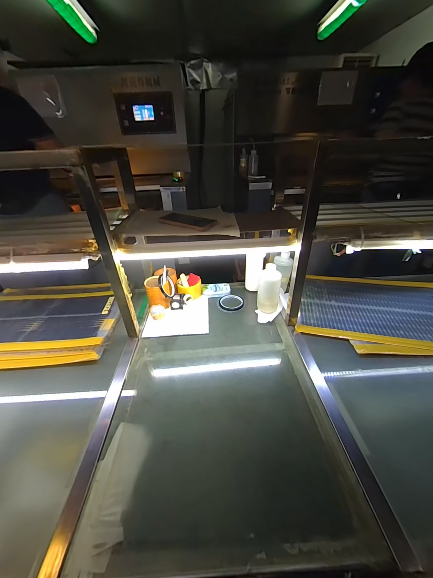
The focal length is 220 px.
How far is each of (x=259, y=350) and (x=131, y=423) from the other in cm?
36.7

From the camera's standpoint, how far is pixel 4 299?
908 millimetres

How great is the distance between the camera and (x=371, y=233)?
0.586 m

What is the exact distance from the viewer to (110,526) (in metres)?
0.358

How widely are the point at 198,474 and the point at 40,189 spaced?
5.041 feet

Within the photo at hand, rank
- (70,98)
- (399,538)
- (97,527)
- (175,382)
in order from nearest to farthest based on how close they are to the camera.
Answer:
(399,538) < (97,527) < (175,382) < (70,98)

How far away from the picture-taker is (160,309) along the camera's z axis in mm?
786

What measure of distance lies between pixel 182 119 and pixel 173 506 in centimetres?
243.5

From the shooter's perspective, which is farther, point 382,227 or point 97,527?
point 382,227

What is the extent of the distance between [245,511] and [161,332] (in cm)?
48.4

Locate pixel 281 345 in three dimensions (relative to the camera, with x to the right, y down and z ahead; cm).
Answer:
(19.4, 16.8, 66.0)

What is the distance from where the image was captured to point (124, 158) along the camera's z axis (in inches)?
26.75

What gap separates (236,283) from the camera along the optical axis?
0.955 m

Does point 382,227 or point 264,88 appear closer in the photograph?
point 382,227

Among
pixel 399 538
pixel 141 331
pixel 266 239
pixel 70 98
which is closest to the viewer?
pixel 399 538

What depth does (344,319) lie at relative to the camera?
1.129 m

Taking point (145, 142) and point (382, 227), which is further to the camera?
point (145, 142)

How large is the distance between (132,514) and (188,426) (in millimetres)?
157

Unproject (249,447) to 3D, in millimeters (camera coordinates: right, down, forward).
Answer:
(66, 320, 452)

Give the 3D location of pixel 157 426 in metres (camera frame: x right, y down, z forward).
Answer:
(-0.127, 0.298, 0.482)

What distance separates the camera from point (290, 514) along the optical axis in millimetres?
364

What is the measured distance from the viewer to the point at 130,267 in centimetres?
93.9

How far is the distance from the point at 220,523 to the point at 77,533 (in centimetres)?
22.6
